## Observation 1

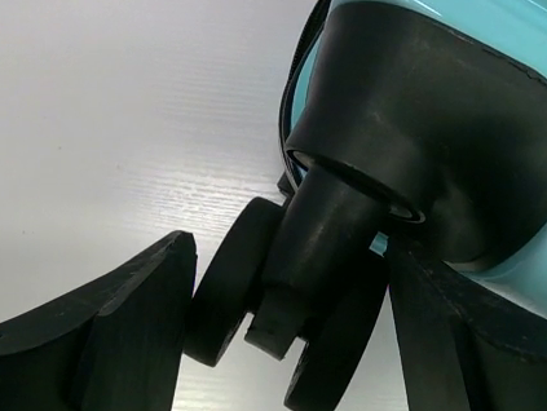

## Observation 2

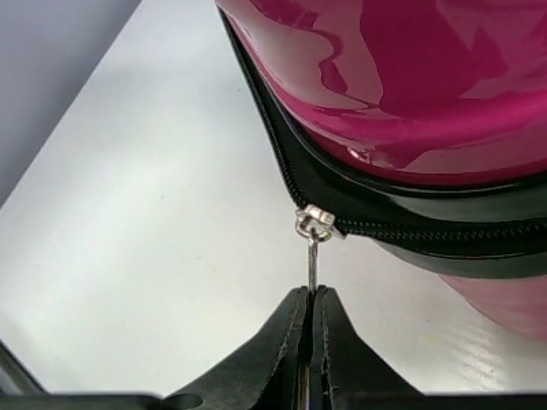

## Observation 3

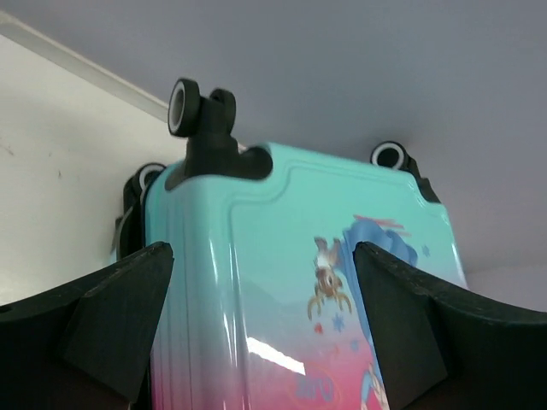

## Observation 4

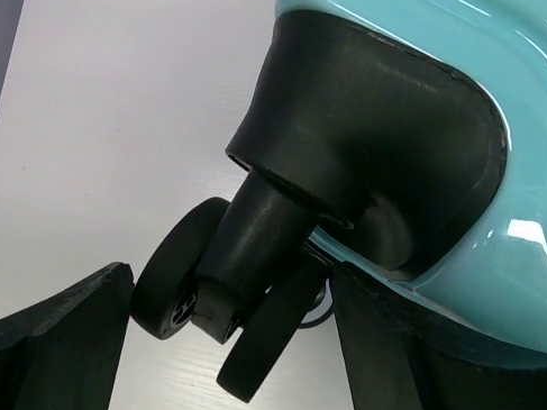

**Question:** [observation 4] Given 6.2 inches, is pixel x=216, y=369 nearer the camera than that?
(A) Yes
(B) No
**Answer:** (B) No

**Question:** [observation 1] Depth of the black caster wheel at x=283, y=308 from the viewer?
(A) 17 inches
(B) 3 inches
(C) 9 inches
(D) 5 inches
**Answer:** (D) 5 inches

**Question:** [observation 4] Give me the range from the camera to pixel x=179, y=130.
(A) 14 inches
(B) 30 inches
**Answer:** (A) 14 inches

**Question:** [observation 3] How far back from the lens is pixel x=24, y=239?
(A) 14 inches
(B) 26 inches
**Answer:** (A) 14 inches

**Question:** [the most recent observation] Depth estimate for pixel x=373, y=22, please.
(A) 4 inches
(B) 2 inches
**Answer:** (A) 4 inches

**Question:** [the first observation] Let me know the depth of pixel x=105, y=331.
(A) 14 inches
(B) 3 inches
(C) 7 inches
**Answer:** (B) 3 inches

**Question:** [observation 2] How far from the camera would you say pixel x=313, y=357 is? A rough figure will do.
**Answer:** 4 inches

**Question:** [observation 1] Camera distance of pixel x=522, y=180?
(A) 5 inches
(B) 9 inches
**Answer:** (A) 5 inches

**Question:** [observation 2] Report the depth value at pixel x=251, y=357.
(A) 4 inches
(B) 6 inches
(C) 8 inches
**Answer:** (A) 4 inches

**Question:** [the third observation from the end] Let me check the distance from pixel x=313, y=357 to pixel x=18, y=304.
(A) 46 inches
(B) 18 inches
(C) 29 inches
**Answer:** (B) 18 inches

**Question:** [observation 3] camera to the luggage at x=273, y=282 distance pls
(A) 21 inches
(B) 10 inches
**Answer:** (B) 10 inches

